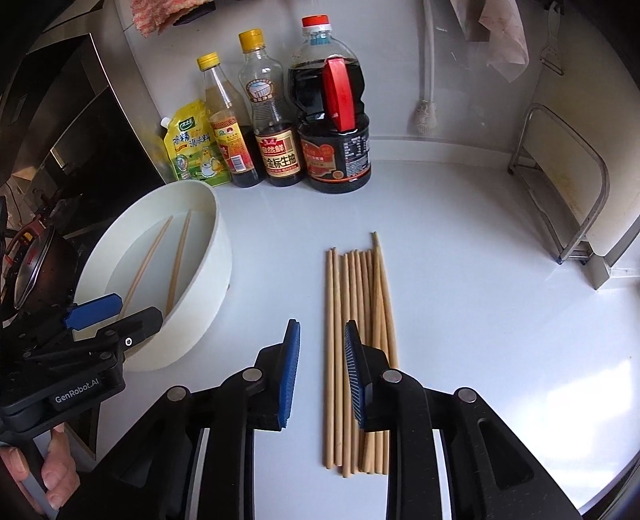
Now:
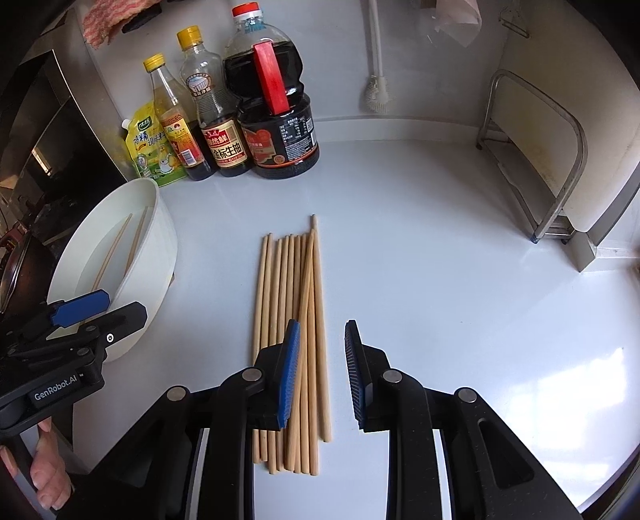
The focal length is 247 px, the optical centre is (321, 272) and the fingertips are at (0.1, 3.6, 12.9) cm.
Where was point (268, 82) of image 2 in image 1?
[339, 98]
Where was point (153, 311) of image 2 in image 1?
[208, 321]
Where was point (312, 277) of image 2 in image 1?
[381, 294]
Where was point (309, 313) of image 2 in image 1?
[381, 328]
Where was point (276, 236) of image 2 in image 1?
[340, 251]
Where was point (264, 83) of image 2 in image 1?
[332, 99]
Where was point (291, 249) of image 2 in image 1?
[358, 264]
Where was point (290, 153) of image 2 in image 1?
[349, 169]
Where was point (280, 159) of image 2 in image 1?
[339, 174]
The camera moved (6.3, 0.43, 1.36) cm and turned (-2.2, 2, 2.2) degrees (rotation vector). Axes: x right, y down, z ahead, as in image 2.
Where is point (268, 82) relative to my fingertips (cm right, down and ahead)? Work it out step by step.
In image 1: (339, 98)
Lens distortion: too large to triangulate
Estimated depth: about 20.8 cm
Right of the camera: about -5.8 cm
Down from the camera: about -21.0 cm
Offset = (right, down, depth) - fingertips = (-5.8, -21.0, 20.8) - (0.1, 3.6, 12.9) = (-5.9, -24.6, 7.9) cm
Is that point where the fingertips would close? no
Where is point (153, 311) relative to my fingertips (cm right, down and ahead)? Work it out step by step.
In image 1: (208, 321)
Lens distortion: too large to triangulate
Estimated depth: about 23.6 cm
Right of the camera: about -19.5 cm
Down from the camera: about 4.6 cm
Offset = (right, down, depth) - fingertips = (-19.5, 4.6, 23.6) - (0.1, 3.6, 12.9) = (-19.6, 1.0, 10.7) cm
Is that point where the fingertips would close? no
